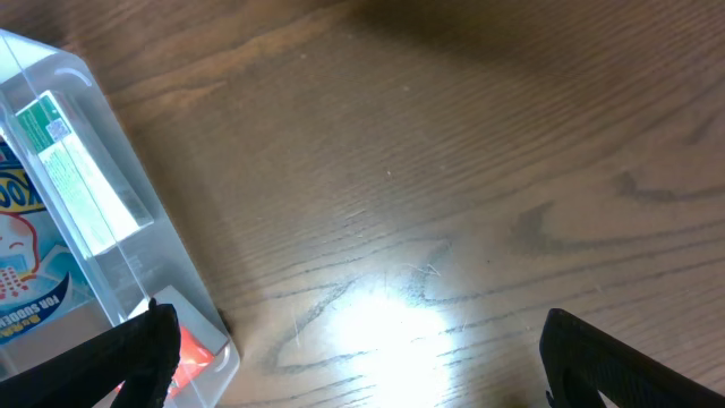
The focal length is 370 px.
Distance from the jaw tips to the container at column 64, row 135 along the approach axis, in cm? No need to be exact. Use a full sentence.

Moving straight along its axis, the tool tip reaches the level of the container at column 64, row 135 after 19 centimetres.

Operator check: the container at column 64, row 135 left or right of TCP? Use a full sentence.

To center on the container at column 64, row 135, the arm must translate left.

